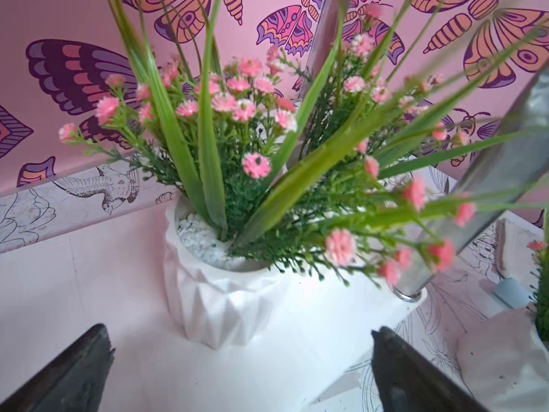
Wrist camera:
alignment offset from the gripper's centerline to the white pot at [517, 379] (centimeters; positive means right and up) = 22, -13
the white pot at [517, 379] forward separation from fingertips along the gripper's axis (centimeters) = 6
